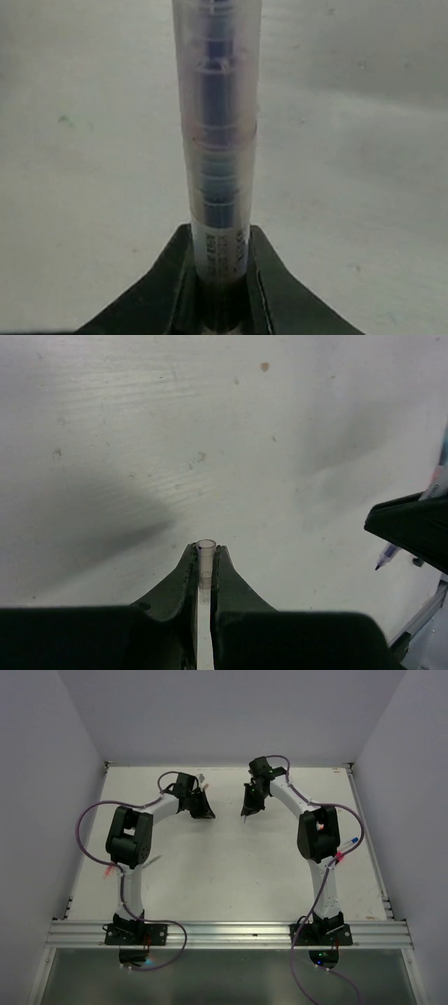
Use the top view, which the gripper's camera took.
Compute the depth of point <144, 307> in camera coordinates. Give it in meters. 0.091 meters from the camera.
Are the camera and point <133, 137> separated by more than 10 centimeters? Yes
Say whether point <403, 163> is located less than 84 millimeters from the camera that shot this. No
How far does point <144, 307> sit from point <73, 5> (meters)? Roughly 0.140 meters.
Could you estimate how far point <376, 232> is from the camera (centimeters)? 20.5 centimeters or so.
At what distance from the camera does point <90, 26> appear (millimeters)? It's 200 millimeters away.
